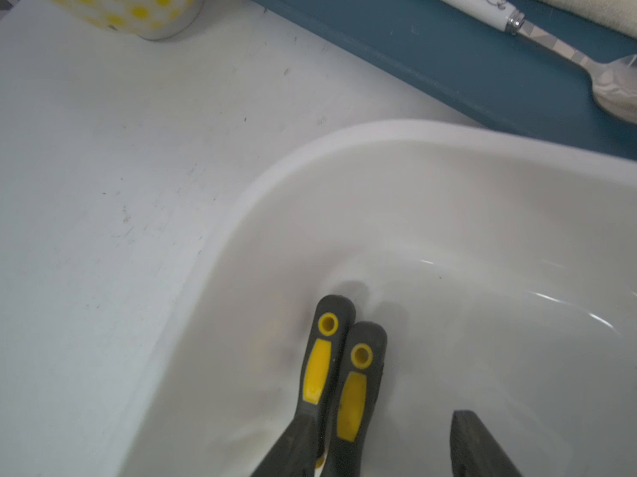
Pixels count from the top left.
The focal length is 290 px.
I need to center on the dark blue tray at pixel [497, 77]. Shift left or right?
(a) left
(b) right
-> b
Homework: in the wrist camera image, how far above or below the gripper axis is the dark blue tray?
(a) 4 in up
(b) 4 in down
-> a
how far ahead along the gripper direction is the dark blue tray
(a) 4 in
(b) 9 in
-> a
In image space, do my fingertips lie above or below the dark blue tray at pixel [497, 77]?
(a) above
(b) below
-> b
